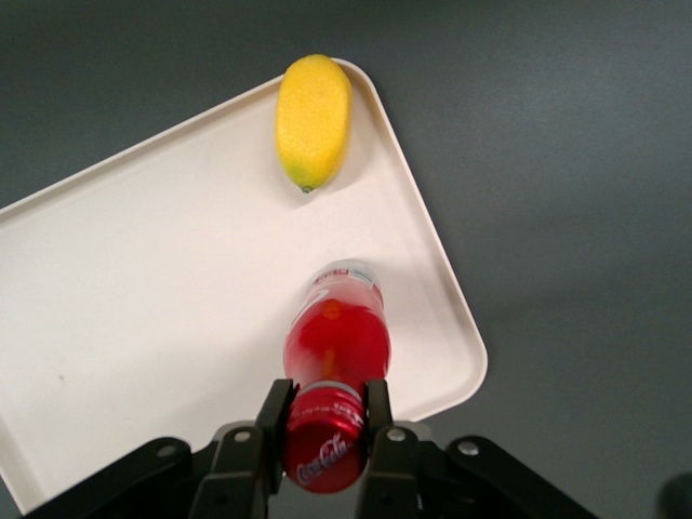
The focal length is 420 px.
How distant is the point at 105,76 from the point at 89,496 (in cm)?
29.9

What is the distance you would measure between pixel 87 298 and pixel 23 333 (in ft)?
0.188

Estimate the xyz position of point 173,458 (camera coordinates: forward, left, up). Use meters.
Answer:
(0.101, 0.043, -0.049)

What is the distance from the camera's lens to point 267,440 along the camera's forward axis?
0.372 feet

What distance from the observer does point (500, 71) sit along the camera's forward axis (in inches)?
11.43

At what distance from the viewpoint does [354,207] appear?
30.1 centimetres

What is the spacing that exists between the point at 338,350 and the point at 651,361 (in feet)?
0.917

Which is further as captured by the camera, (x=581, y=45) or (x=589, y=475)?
(x=589, y=475)

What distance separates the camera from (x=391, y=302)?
0.307 metres

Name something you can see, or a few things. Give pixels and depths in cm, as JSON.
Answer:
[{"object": "bottle", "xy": [337, 335], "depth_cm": 16.9}, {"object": "yellow lemon-like fruit", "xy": [314, 121], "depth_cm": 24.9}, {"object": "tray", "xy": [162, 324], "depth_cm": 31.0}]

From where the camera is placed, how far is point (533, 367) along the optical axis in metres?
0.312

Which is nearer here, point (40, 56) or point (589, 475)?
point (40, 56)

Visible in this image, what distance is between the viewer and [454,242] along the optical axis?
0.303m

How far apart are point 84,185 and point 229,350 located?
161 millimetres

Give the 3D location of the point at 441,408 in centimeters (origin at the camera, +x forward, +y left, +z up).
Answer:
(31.3, -6.8, -11.1)

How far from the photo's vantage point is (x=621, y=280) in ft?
1.000

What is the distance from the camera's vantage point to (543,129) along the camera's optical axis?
294mm
